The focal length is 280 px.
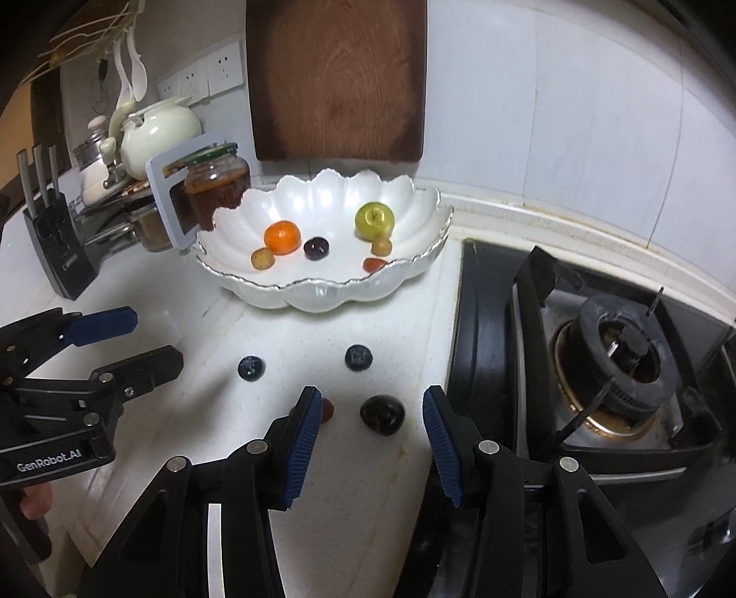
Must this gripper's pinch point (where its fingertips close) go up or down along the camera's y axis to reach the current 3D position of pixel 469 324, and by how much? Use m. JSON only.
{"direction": "up", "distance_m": 0.029}

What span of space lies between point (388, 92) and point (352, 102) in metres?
0.05

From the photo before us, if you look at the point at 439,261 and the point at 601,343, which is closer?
the point at 601,343

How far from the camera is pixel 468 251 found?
1.092 ft

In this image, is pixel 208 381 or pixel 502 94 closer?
pixel 208 381

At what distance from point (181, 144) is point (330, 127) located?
231 millimetres

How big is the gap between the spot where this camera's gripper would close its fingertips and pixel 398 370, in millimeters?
93

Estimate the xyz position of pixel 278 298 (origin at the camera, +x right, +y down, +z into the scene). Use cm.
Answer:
(-7.4, -1.4, 21.6)

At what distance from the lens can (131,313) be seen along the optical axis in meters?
0.15

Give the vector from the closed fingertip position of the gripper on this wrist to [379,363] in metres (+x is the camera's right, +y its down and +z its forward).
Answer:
(0.005, 0.001, 0.096)

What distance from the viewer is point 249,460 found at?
0.07 metres

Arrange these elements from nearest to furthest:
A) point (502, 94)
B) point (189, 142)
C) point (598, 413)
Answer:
point (598, 413) < point (502, 94) < point (189, 142)

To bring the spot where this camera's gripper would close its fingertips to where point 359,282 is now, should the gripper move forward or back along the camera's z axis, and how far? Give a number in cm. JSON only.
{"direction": "forward", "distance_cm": 7.5}

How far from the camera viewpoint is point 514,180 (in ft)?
1.09

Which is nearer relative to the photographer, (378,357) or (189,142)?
(378,357)

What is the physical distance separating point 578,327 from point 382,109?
331mm

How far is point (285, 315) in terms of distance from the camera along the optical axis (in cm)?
26.7

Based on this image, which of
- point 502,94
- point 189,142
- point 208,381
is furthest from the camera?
point 189,142

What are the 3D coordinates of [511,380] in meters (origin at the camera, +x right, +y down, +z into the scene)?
(0.110, 0.051, 0.202)

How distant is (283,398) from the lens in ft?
0.67

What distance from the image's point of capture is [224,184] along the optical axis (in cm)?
31.2

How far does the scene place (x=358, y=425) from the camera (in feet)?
0.61

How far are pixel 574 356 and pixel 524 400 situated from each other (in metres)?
0.06

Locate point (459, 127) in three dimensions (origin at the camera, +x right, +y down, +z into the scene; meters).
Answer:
(0.116, -0.253, 0.307)

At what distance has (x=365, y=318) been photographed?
26.2 cm

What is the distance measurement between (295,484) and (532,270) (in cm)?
26.0

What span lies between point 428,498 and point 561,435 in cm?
8.6
